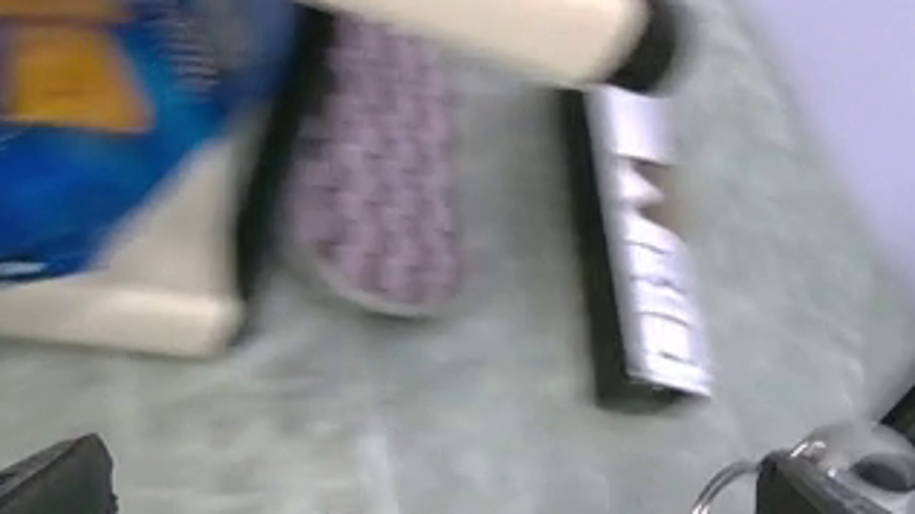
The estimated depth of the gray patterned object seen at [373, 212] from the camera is nineteen inches.
